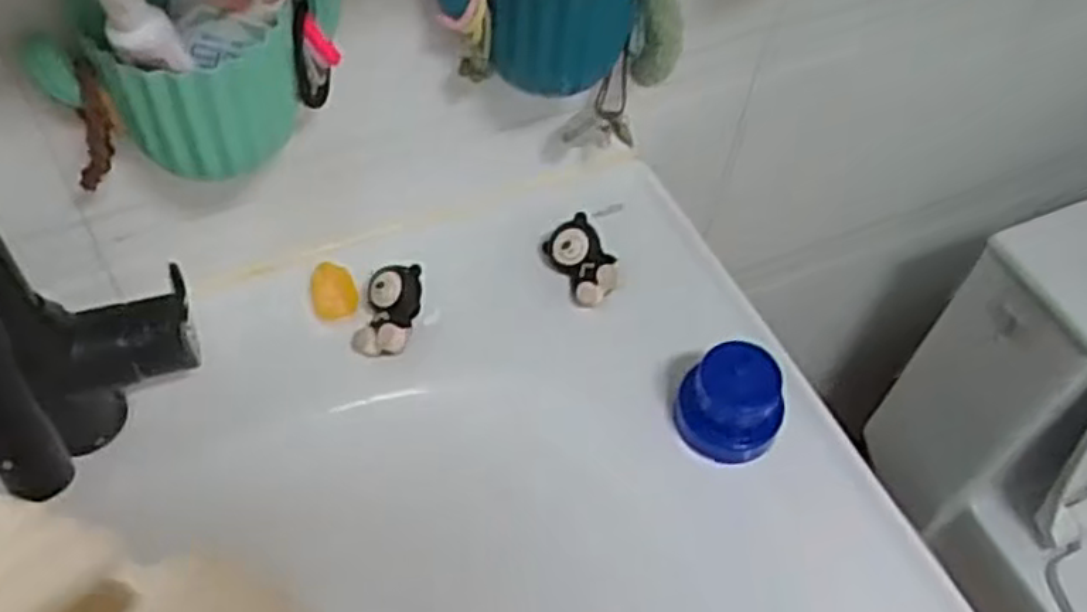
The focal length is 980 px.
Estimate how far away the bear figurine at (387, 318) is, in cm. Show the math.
Endpoints: (401, 264), (376, 357)
True size ≈ 5.8 cm
Size in the image = √((401 - 376)² + (357 - 264)²) = 96 px
Distance = focal length × true size / size in the image = 980 × 5.8 / 96 = 59.2 cm
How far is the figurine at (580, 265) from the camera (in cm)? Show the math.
Endpoints: (557, 226), (605, 297)
True size ≈ 5.5 cm
Size in the image = √((605 - 557)² + (297 - 226)²) = 86 px
Distance = focal length × true size / size in the image = 980 × 5.5 / 86 = 62.7 cm
